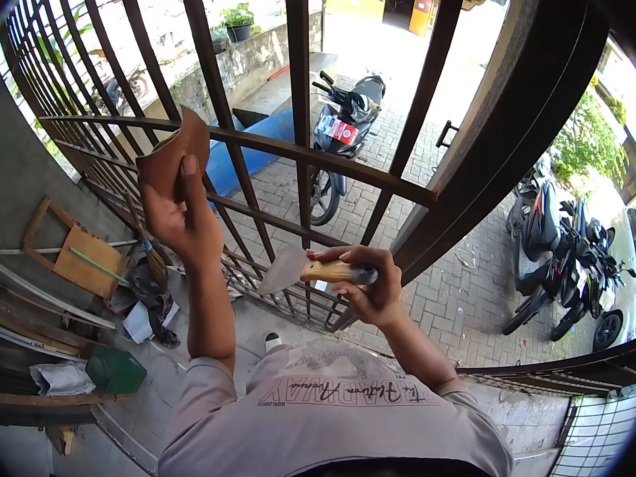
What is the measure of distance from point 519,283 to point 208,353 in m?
2.292

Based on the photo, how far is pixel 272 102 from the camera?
2164 millimetres

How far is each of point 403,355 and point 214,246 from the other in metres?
0.330

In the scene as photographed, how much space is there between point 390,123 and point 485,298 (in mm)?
2405

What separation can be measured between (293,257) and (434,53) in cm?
31.1

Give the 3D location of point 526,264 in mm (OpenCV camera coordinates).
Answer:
(1914, 226, 1614)

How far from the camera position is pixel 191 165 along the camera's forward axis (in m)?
0.200

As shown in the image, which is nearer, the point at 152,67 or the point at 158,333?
the point at 152,67

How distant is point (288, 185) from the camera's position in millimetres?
2174

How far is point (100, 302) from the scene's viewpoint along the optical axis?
117.1cm

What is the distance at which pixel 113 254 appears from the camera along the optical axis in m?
1.294

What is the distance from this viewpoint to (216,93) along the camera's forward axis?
24.2 centimetres

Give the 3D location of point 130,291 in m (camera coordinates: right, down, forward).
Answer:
(-1.272, 0.360, 1.272)

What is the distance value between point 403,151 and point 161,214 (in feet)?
0.790

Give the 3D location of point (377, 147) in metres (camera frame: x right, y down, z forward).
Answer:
(0.665, -1.012, 2.539)

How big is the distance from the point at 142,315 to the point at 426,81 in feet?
5.551

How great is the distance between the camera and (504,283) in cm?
182.8

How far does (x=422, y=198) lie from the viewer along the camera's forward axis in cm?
25.1

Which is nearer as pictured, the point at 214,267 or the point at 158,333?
the point at 214,267

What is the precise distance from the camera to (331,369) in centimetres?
31.8
